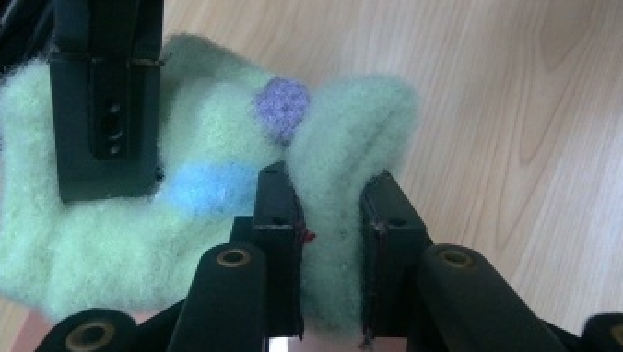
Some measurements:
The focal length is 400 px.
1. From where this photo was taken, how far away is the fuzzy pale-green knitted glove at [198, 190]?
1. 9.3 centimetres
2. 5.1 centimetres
1
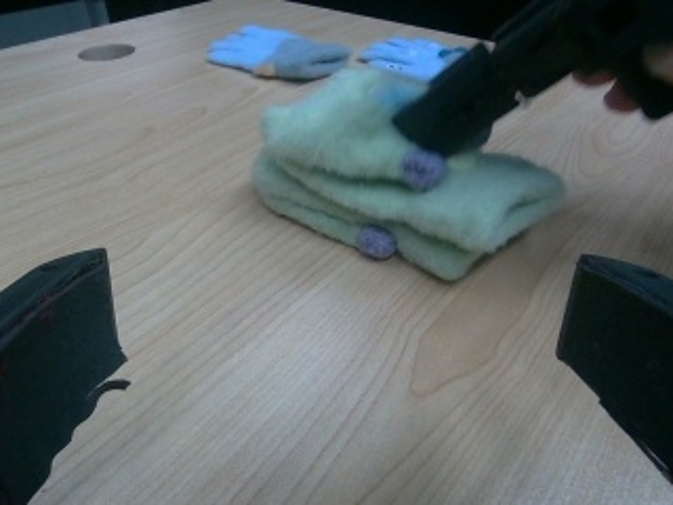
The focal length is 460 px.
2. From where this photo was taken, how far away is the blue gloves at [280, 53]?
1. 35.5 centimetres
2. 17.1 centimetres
1
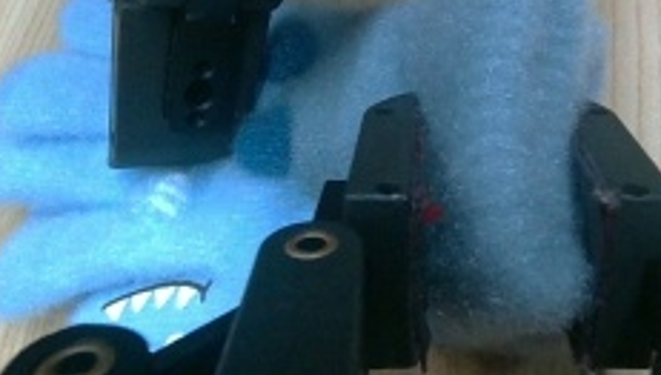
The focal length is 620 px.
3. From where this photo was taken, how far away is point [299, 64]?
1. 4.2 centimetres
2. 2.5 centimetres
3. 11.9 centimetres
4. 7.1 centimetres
3
